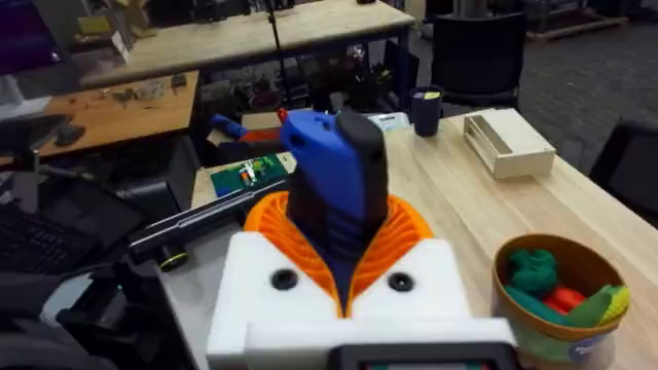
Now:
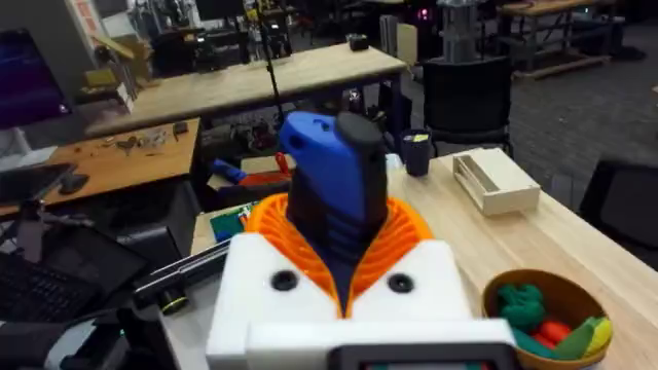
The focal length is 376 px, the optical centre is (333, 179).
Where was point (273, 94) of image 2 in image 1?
[275, 48]
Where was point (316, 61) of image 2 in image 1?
[320, 13]
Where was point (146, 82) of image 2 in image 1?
[142, 32]
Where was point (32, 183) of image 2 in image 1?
[27, 134]
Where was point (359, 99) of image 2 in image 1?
[364, 56]
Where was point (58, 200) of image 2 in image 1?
[54, 152]
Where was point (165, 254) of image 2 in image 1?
[163, 209]
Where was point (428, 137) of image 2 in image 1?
[439, 94]
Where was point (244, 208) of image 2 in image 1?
[245, 164]
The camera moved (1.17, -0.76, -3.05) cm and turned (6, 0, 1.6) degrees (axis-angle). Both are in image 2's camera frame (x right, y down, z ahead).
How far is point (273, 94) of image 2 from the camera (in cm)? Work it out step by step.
In image 1: (275, 48)
Lens distortion: small
Without the rotation = (275, 48) rotated by (-6, 0, -1.6) degrees = (274, 92)
Shift in y = 92 - 94 = -2 px, too small to triangulate
Depth ≈ 239.5 cm
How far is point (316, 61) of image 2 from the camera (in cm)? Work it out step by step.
In image 1: (320, 13)
Lens distortion: small
Without the rotation = (320, 13) rotated by (-6, 0, -1.6) degrees = (317, 59)
Shift in y = 59 - 61 = -2 px, too small to triangulate
Depth ≈ 298.6 cm
